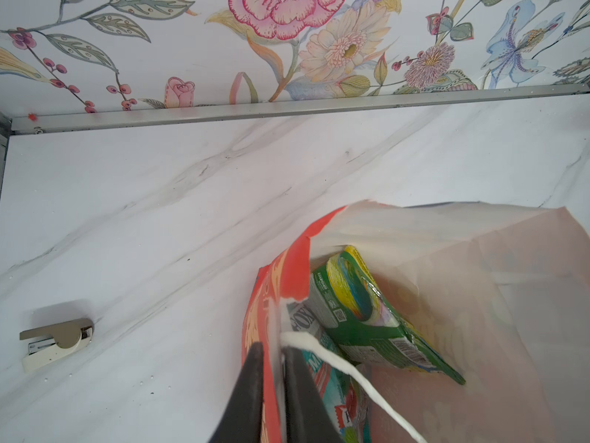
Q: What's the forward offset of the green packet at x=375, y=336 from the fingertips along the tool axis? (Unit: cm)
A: The green packet at x=375, y=336 is 9.1cm ahead.
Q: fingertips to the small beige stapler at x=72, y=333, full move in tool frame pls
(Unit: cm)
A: Shift 22.3cm to the left, 14.3cm down and 12.8cm forward.
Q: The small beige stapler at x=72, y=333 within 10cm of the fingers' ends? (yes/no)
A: no
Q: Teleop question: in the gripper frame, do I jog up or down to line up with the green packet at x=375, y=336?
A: For pointing at the green packet at x=375, y=336, the required vertical shift in the tool frame is down.
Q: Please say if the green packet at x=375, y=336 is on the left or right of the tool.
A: Right, judging by the image.
